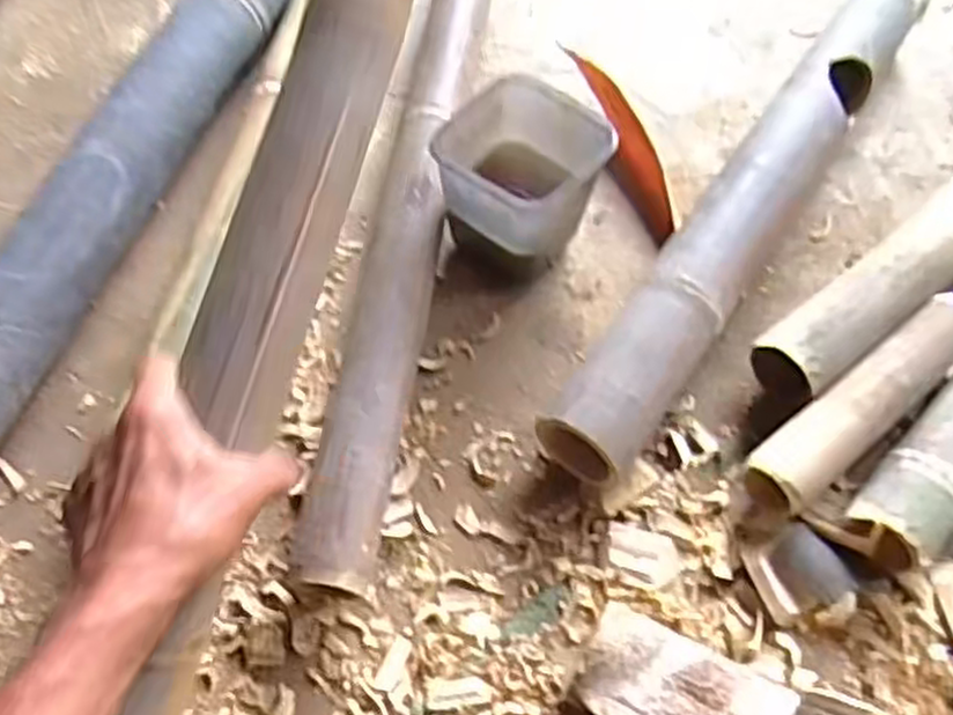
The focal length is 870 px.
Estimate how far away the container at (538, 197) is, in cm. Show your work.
Endpoints: (558, 90), (468, 251)
Real span ≈ 15.3 cm
Span in the image = √((558 − 468)² + (251 − 90)²) = 184 px
Distance from the camera = focal length × real span ÷ span in the image = 870 × 15.3 ÷ 184 = 72.3 cm
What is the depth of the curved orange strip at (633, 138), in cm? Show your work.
Endpoints: (558, 42), (660, 247)
Real span ≈ 21.5 cm
Span in the image = √((660 − 558)² + (247 − 42)²) = 229 px
Distance from the camera = focal length × real span ÷ span in the image = 870 × 21.5 ÷ 229 = 81.7 cm
